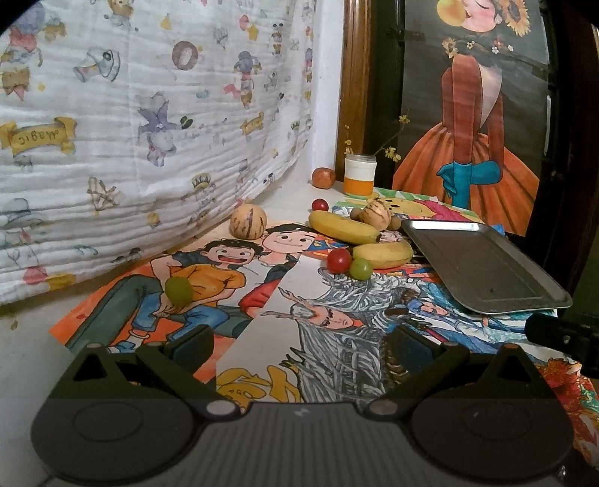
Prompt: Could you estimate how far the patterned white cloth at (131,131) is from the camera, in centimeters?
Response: 19.6 cm

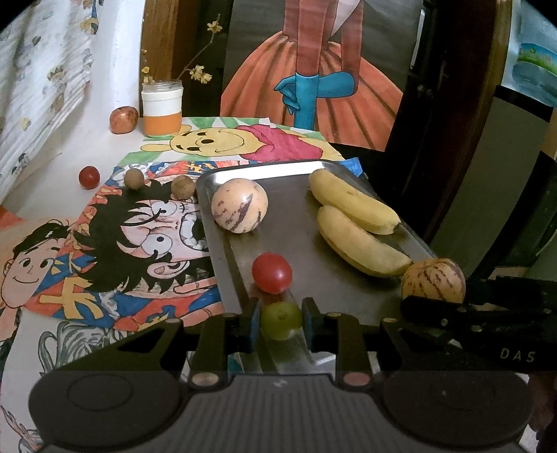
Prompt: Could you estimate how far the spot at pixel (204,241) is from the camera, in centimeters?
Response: 23.2 cm

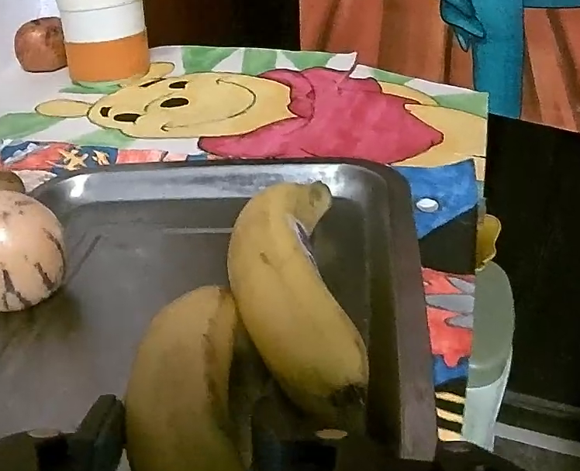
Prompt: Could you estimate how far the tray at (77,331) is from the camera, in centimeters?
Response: 21.9 cm

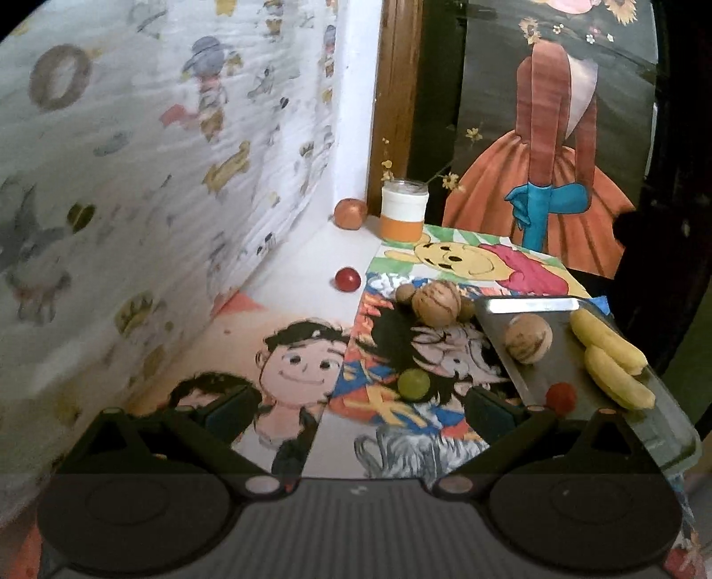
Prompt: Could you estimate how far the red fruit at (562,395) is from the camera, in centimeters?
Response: 24.3 cm

